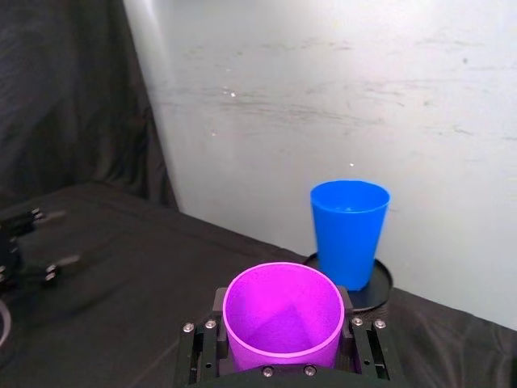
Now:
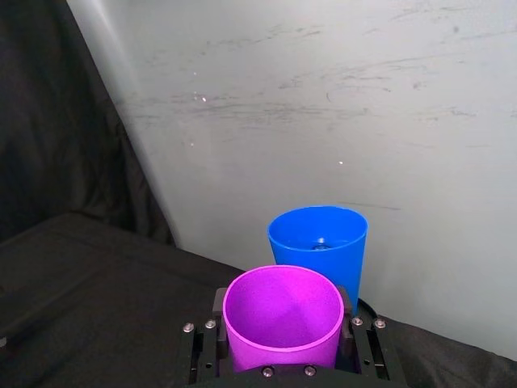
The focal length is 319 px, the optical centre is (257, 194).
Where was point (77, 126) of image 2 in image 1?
[111, 104]
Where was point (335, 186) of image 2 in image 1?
hidden
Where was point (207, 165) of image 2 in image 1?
[224, 156]
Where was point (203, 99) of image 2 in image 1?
[232, 95]
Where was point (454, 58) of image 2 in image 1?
[461, 84]
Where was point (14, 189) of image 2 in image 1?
[49, 153]
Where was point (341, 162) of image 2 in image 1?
[352, 164]
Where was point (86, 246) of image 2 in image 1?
[114, 210]
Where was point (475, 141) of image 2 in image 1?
[471, 157]
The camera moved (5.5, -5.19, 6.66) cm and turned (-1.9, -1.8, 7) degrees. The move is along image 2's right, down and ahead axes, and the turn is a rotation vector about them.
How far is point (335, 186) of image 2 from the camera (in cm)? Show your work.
Match in image 1: hidden, so can't triangulate
Depth by eye ≈ 65.5 cm
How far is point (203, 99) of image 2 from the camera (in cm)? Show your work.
Match in image 1: (232, 95)
Lens distortion: small
Corrected for the turn = (232, 95) rotated by (1.9, 1.8, -7) degrees = (229, 87)
Parallax in x = 229 - 203 = 26 px
Pixels from centre = 229 - 257 = -28 px
Depth = (focal length · move right - pixels from centre · move ahead) / parallax = (319 · 5.5 - (-28) · 6.66) / 26 = (1754.5 - (-186.48)) / 26 = 1940.98 / 26 = 74.7 cm
